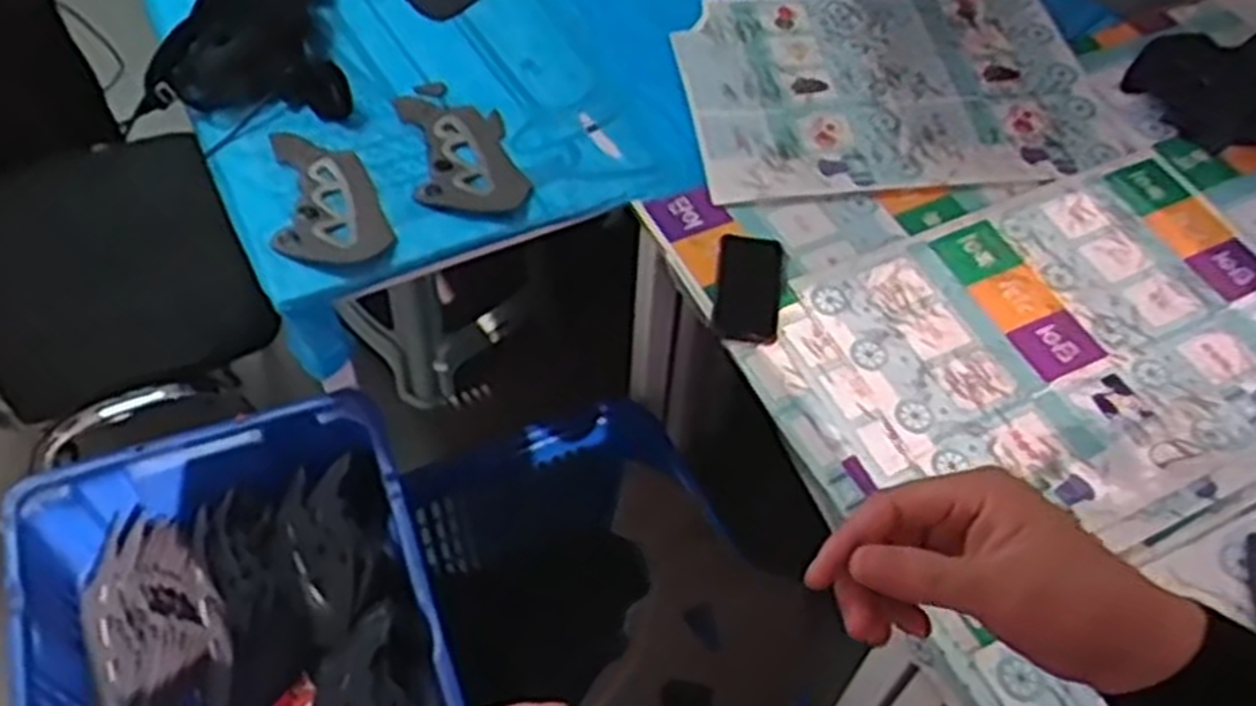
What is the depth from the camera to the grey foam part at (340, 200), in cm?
122.5
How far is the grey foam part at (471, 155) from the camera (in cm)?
129.1
